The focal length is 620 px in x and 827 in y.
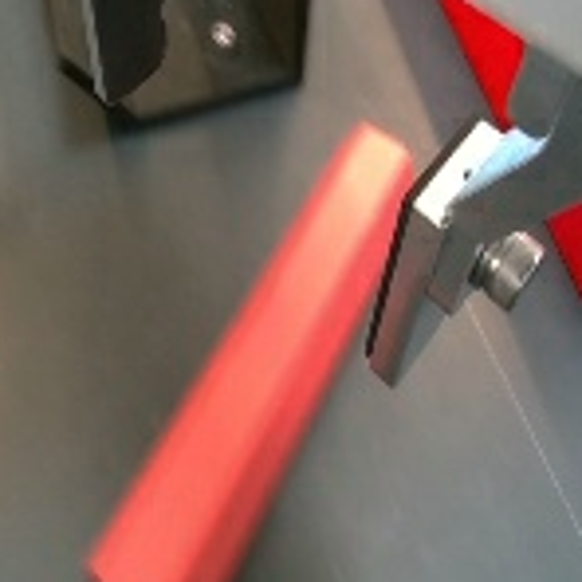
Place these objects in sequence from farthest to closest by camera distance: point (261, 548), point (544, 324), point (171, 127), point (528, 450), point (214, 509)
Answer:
point (171, 127), point (544, 324), point (528, 450), point (261, 548), point (214, 509)

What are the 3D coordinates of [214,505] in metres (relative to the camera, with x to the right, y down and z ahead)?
(-0.021, 0.043, 0.161)

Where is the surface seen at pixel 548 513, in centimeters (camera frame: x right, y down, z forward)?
(8.0, 5.2, 20.1)

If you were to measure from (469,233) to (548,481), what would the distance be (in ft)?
0.400

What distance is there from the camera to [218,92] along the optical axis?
0.266 m

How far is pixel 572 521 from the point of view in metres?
0.201

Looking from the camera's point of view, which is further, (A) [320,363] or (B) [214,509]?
(A) [320,363]

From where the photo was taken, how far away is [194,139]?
0.856 ft

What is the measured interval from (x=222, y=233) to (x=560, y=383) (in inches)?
5.03

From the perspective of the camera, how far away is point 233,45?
280 mm

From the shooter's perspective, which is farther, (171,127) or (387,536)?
(171,127)

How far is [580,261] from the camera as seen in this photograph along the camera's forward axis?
0.239m

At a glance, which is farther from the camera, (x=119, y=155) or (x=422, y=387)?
(x=119, y=155)

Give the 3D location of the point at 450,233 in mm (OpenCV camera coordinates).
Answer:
(28, -7, 112)

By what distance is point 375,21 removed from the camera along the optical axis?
0.307 meters

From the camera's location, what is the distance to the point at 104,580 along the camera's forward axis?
0.149 m

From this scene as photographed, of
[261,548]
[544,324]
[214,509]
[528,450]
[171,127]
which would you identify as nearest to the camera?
[214,509]

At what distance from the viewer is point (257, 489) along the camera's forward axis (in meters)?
0.173

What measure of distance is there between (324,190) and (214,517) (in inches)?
3.75

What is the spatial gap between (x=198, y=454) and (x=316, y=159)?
0.414 feet

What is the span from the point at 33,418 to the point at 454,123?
0.197 m

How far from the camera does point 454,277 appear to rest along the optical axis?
0.380 feet

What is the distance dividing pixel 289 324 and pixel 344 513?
0.158 ft
